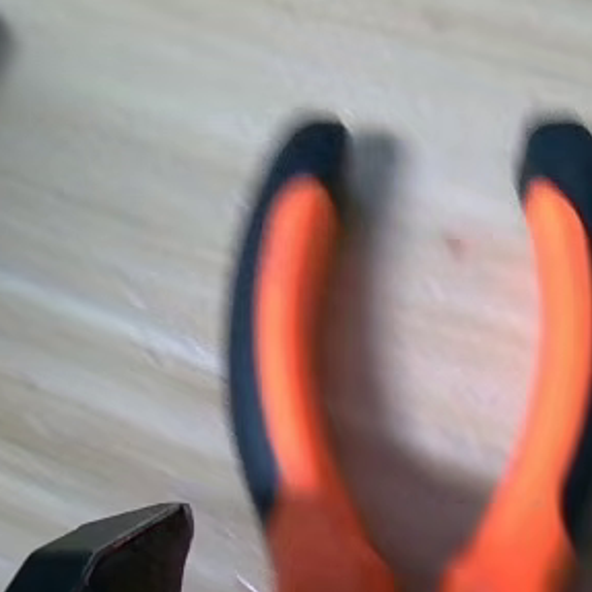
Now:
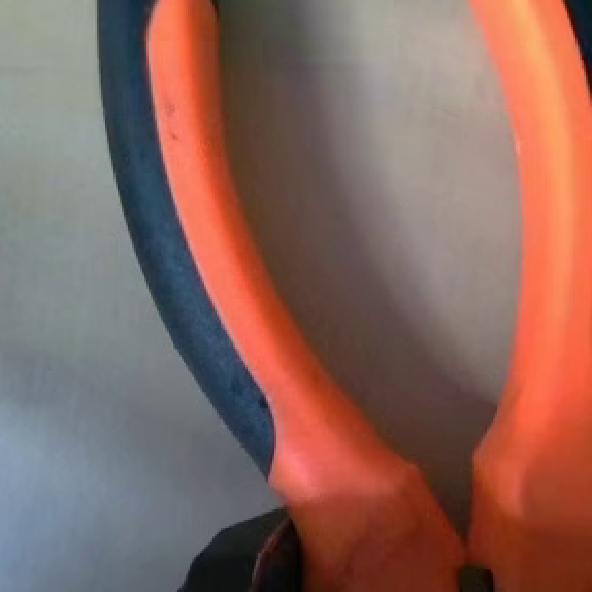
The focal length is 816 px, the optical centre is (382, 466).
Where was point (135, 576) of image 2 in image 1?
out of view
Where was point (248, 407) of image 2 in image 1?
moved
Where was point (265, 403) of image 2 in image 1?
moved
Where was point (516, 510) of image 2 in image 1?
moved
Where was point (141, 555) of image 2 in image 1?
out of view
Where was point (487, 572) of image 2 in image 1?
on the gripper
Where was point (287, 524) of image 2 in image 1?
on the gripper
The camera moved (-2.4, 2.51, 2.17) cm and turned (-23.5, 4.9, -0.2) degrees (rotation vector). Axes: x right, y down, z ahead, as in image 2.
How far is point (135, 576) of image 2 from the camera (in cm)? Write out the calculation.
In image 1: out of view, so can't triangulate
Depth ≈ 10.6 cm
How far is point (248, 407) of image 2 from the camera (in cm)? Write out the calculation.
In image 1: it moved, so can't triangulate
Depth ≈ 8.5 cm
